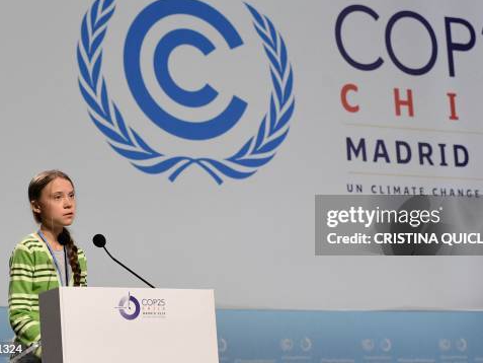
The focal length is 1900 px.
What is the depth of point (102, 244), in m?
6.24
